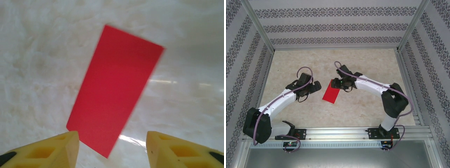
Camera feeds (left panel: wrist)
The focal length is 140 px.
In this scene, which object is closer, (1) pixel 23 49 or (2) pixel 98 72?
(2) pixel 98 72

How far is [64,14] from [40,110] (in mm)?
194

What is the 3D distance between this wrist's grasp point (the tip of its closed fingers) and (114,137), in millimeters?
127

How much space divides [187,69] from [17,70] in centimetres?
33.8

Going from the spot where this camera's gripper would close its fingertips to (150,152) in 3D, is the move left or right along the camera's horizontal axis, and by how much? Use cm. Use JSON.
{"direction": "right", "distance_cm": 2.3}

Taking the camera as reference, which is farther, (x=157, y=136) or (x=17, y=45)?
(x=17, y=45)

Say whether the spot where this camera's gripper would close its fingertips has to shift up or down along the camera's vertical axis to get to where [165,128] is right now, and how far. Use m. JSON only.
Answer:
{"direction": "down", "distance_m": 0.022}

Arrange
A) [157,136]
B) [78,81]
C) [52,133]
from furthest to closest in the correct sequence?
[52,133], [78,81], [157,136]

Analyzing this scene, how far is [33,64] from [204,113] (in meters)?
0.31

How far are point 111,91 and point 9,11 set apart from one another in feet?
1.00

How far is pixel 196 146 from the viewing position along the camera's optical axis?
0.07m

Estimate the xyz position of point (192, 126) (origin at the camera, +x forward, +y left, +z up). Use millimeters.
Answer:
(165, -97, -49)

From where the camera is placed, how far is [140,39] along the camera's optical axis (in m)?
0.18

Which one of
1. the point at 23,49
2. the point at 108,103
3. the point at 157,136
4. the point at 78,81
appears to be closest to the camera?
the point at 157,136

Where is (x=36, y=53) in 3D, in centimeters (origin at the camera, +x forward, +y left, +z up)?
(27.7, 15.3, 6.6)

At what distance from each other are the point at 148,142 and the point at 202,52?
0.421ft

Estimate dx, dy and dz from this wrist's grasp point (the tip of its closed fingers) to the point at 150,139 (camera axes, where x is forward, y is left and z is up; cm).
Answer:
(-0.9, -2.3, 0.2)

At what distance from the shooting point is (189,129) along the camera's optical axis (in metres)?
0.17

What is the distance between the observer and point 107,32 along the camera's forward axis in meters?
0.21

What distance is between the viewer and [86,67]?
0.742 ft

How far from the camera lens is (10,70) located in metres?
0.32

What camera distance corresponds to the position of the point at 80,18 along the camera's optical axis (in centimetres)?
22.5

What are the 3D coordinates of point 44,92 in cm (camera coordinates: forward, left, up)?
(27.6, 13.7, -1.4)

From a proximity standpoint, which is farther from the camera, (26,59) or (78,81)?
(26,59)

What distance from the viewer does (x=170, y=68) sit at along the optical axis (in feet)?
0.56

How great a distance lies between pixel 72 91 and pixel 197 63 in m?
0.19

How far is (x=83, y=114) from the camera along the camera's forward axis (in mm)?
236
